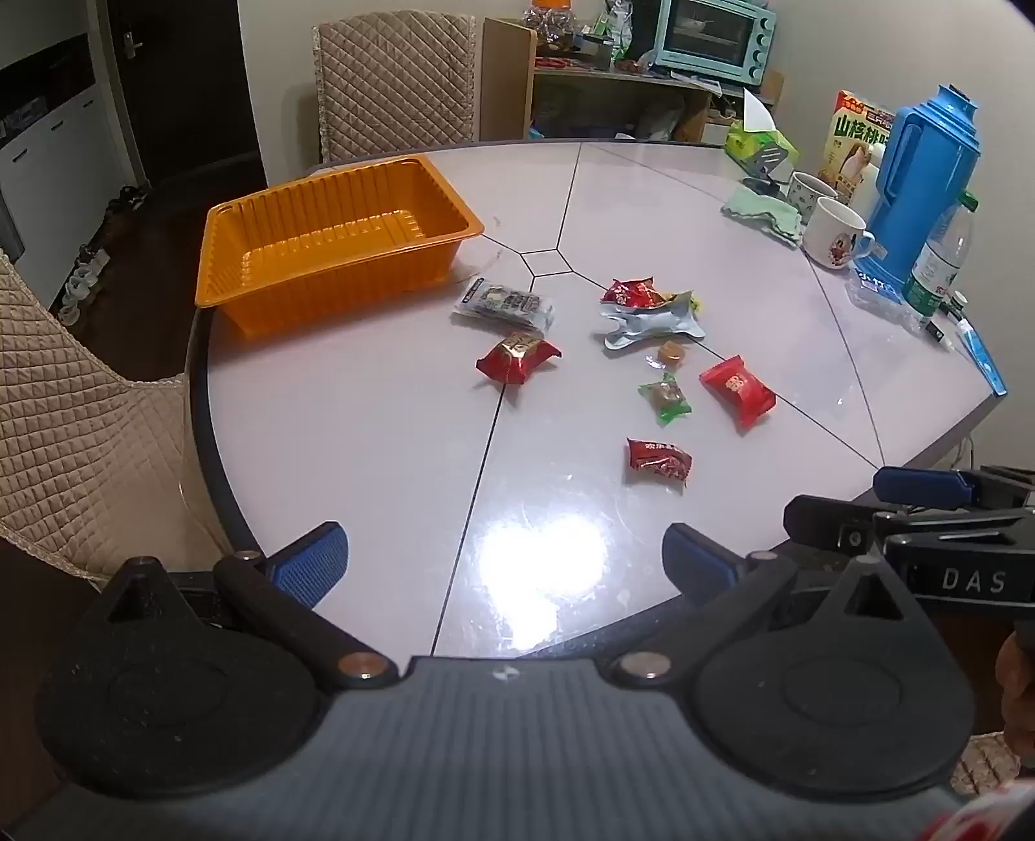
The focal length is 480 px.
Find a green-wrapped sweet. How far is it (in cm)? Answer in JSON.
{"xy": [665, 397], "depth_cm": 38.2}
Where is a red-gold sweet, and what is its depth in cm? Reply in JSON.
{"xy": [518, 358], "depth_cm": 37.4}
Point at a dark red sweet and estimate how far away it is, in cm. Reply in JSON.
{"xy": [658, 460], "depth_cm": 34.3}
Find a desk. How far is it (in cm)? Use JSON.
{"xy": [363, 465], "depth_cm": 34.6}
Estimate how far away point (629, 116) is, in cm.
150.3
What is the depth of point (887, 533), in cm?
12.1
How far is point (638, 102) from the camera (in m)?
1.441
